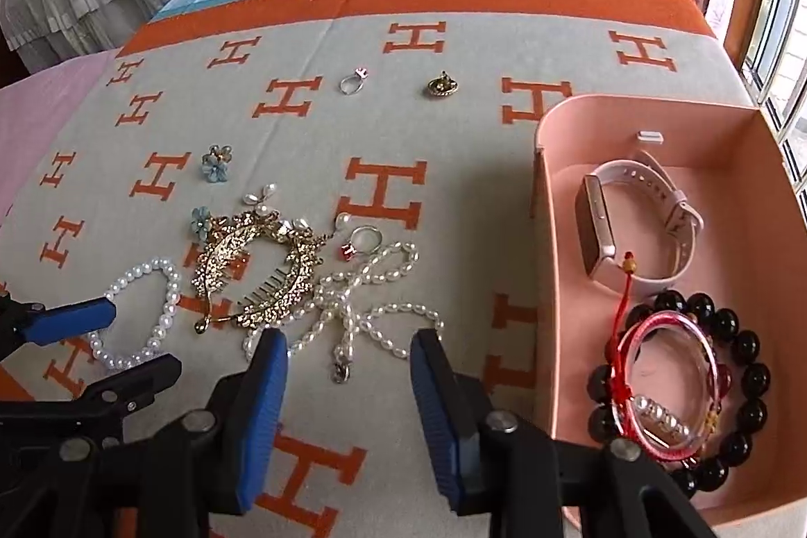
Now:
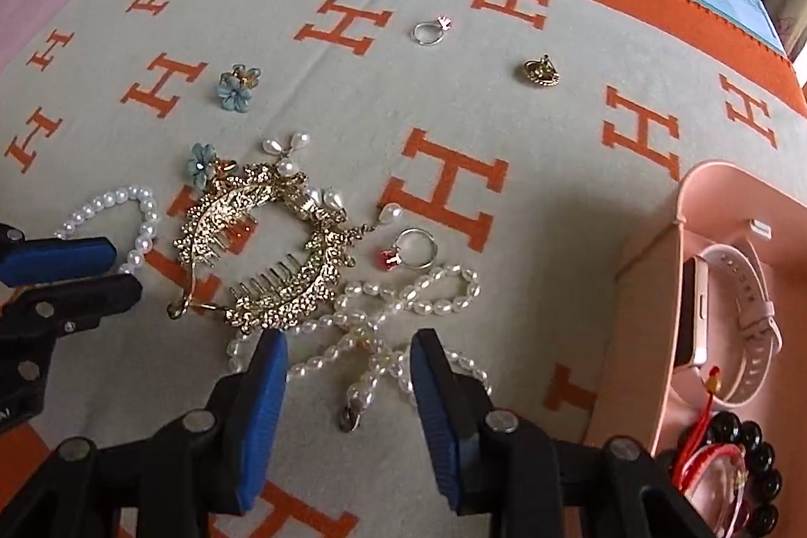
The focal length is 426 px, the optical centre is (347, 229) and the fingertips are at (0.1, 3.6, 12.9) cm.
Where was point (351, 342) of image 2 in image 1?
[330, 314]
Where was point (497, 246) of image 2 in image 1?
[427, 222]
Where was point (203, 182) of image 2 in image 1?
[205, 235]
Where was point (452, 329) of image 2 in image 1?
[405, 290]
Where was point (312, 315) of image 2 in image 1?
[299, 304]
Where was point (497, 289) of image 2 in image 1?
[433, 251]
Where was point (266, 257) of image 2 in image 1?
[260, 275]
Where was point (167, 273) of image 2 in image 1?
[191, 307]
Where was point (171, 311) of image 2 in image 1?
[197, 328]
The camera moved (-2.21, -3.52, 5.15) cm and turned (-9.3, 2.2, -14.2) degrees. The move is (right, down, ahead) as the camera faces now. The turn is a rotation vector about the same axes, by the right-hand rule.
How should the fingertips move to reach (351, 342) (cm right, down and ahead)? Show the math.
In image 1: (330, 314)
Lens distortion: small
With the camera's turn undone = (330, 314) rotated by (9.3, -2.2, 14.2) degrees = (303, 236)
Shift in y = 236 − 342 = -106 px
Pixels from centre = 236 − 229 = 7 px
Depth = (focal length × move down − pixels from centre × move ahead) ÷ shift = (426 × (-3.52) − 7 × 5.15) ÷ (-106) = (-1499.52 − 36.05) ÷ (-106) = -1535.57 ÷ (-106) = 14.5 cm
Right of the camera ≈ 0.1 cm
Down from the camera ≈ 4.0 cm
Offset = (right, down, depth) − fingertips = (0.1, 4.0, 14.5) − (0.1, 3.6, 12.9) = (0.0, 0.4, 1.6) cm
Between the fingers? maybe
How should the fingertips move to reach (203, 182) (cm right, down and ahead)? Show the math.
In image 1: (205, 235)
Lens distortion: small
With the camera's turn undone = (205, 235) rotated by (9.3, -2.2, 14.2) degrees = (196, 127)
Shift in y = 127 − 182 = -55 px
Pixels from centre = 127 − 229 = -102 px
Depth = (focal length × move down − pixels from centre × move ahead) ÷ shift = (426 × (-3.52) − (-102) × 5.15) ÷ (-55) = (-1499.52 − (-525.3)) ÷ (-55) = -974.22 ÷ (-55) = 17.7 cm
Right of the camera ≈ -6.3 cm
Down from the camera ≈ -2.0 cm
Offset = (right, down, depth) − fingertips = (-6.3, -2.0, 17.7) − (0.1, 3.6, 12.9) = (-6.4, -5.6, 4.8) cm
Between the fingers? no
